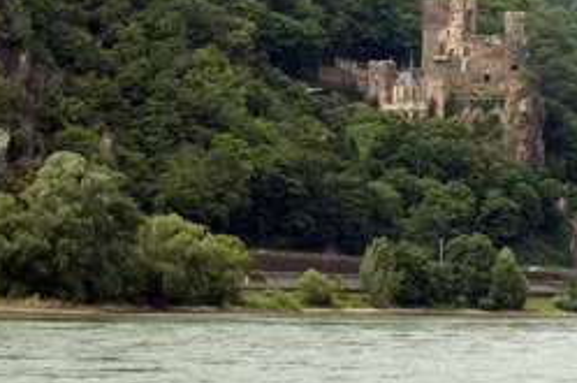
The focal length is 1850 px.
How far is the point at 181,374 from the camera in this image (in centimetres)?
6951

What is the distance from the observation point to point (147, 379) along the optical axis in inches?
2628

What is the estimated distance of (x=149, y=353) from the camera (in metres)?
79.8

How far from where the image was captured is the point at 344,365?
78796 millimetres

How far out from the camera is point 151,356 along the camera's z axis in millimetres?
78425

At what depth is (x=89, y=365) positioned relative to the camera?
71.6m

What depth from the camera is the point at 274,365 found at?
251 feet

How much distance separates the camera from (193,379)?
67839 mm
